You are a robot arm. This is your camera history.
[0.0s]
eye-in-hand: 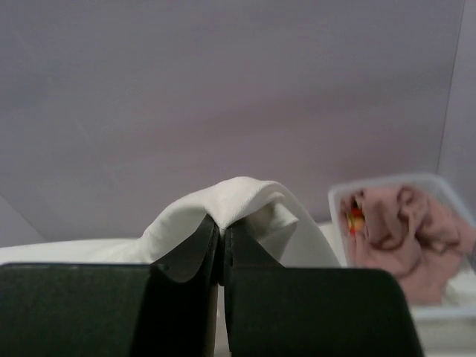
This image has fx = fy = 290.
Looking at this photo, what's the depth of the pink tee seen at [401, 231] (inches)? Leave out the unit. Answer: 21.6
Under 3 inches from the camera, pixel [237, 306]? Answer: yes
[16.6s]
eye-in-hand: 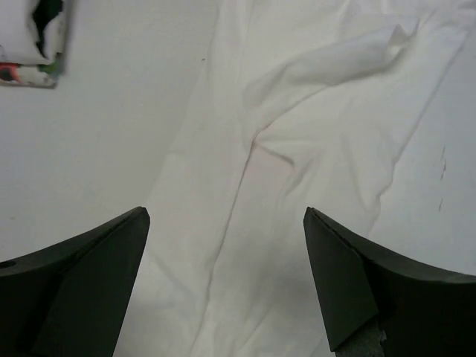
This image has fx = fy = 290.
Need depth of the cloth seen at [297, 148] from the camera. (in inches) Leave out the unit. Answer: 13.2
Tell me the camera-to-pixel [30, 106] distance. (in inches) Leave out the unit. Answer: 18.2
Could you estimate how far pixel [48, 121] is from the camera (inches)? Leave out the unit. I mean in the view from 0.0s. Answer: 27.3
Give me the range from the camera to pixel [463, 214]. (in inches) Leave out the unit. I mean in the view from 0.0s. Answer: 23.5
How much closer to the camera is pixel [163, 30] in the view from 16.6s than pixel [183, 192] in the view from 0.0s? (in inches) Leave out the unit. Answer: 16.1
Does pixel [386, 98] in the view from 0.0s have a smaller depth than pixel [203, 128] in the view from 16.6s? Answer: no
